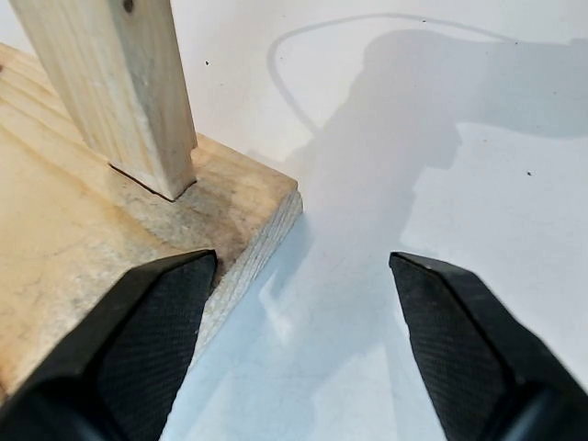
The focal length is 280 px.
(1) Camera distance of pixel x=364, y=220? No need to be exact.
Solution: 5 inches
(2) Which is nearest the camera out of pixel x=149, y=259 and pixel x=36, y=95?
Solution: pixel x=149, y=259
(3) Quick one: depth of pixel x=383, y=186? No need to be exact.
Solution: 6 inches
(4) Tell me how far into the scene pixel x=523, y=235 sits, measured from the camera. No need to be exact.
Solution: 5 inches
(5) Can you tell how far pixel x=175, y=80 is from the camera? No need to be exact.
Solution: 3 inches
(6) From the camera's point of view, is pixel x=114, y=290 more than 1.1 inches away?
Solution: yes
